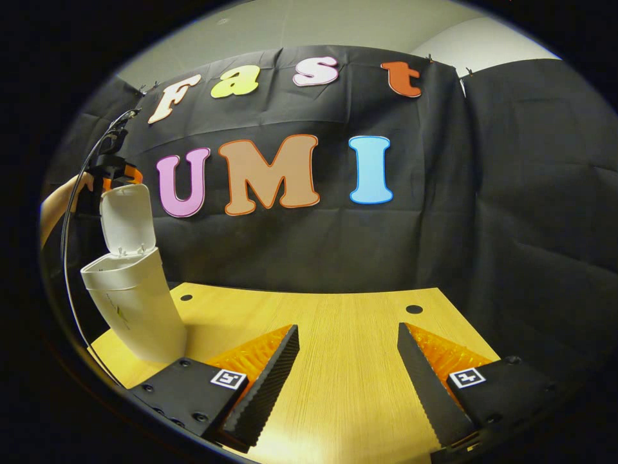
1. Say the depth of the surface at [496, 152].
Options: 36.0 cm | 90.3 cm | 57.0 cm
57.0 cm
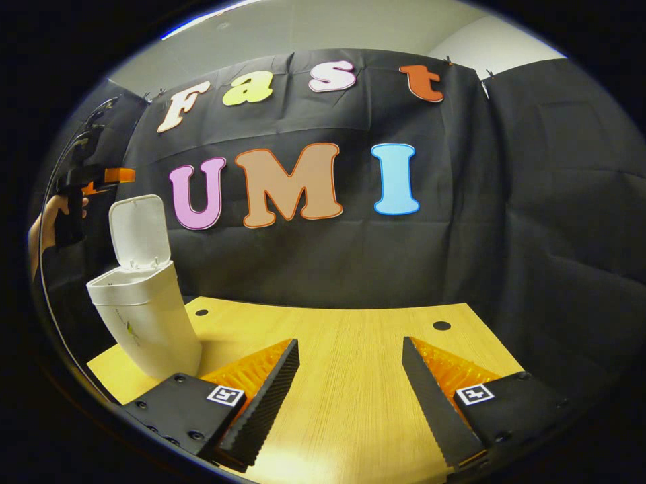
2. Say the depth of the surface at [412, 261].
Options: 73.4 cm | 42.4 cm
73.4 cm
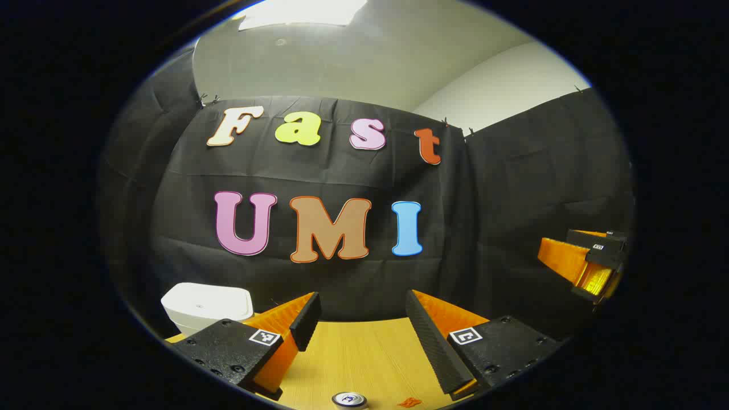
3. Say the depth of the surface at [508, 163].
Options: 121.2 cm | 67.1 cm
67.1 cm
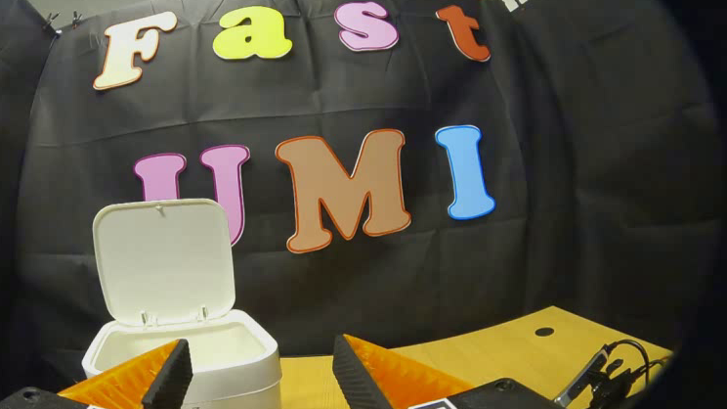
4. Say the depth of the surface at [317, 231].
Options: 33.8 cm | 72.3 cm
72.3 cm
